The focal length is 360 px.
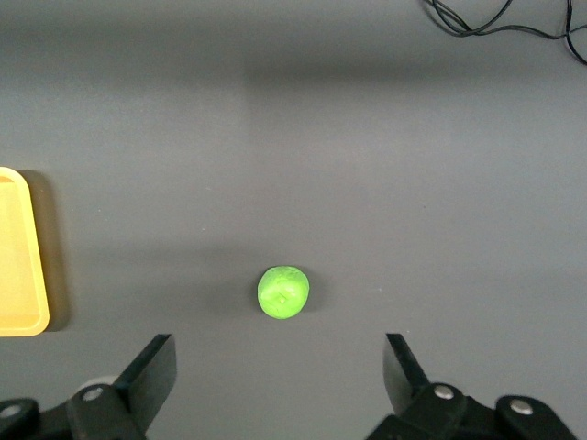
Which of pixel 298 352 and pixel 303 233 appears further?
pixel 298 352

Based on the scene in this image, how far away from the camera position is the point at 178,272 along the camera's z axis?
56.5 centimetres

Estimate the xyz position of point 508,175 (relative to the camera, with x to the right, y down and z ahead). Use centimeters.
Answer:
(31.9, -6.9, 52.9)

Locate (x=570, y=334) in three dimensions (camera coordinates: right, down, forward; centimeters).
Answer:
(44.8, 18.4, 57.4)

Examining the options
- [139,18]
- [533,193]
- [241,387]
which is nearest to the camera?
[139,18]

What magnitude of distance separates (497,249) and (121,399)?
1.888ft

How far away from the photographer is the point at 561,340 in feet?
1.892

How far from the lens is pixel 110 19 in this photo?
497 mm

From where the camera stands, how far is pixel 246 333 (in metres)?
0.583

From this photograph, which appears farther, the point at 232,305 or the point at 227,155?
the point at 232,305

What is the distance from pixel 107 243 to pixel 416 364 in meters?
0.552

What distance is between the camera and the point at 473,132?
1.699 feet

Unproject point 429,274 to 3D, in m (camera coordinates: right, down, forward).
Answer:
(0.211, 0.084, 0.559)

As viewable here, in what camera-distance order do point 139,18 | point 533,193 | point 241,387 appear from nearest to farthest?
point 139,18 < point 533,193 < point 241,387

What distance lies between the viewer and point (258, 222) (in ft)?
1.796

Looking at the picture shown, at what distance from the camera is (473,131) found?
51.8 centimetres

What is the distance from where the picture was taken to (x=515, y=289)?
0.562 meters

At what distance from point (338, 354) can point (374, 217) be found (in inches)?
9.28

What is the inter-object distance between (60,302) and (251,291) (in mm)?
316

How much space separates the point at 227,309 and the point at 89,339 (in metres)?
0.241

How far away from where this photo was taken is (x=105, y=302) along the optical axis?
22.67 inches

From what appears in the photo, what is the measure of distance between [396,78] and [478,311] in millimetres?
386
